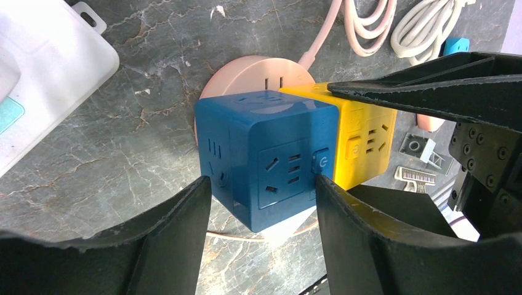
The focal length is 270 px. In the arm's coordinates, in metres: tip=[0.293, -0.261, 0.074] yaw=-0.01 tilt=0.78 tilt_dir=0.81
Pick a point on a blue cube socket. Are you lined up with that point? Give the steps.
Blue cube socket: pixel (265, 153)
Going straight down, the gripper lands at: (261, 181)
Offset right in the image ~ -0.010 m
Offset up in the image ~ 0.024 m
Image right, in the arm's axes = (cos(yaw), sin(yaw)) = (cos(-0.01), sin(-0.01)) = (1.000, -0.010)
Image up, in the arm's axes = (-sin(yaw), cos(yaw)) = (0.010, 1.000)
Move = offset right * image right + offset up * image up = -0.010 * (1.000, -0.010) + 0.024 * (0.010, 1.000) = (-0.010, 0.024) m
New position = tip + move = (0.293, -0.261) + (-0.010, 0.024) = (0.283, -0.237) m
Length of the move = sqrt((-0.010)**2 + 0.024**2) = 0.026 m
Lined up (within 0.02 m)? 0.026 >= 0.02, so no
